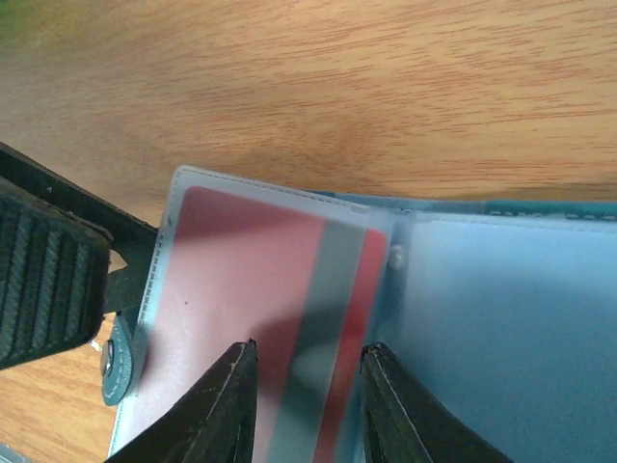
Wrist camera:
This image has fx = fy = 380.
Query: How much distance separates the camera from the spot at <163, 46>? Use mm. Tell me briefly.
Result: From the lens, the spot at <163, 46> is about 157 mm away.
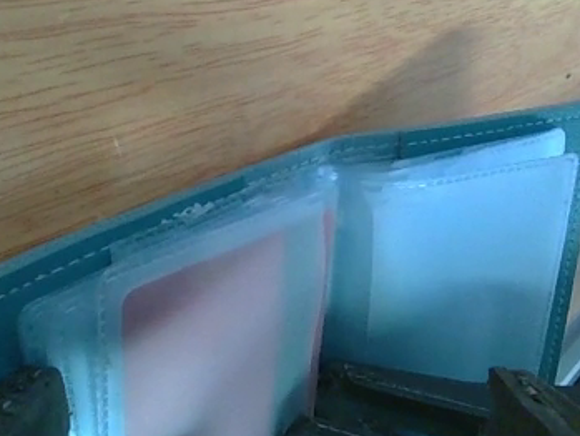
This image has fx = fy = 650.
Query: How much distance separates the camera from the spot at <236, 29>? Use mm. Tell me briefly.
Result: From the lens, the spot at <236, 29> is about 113 mm away.
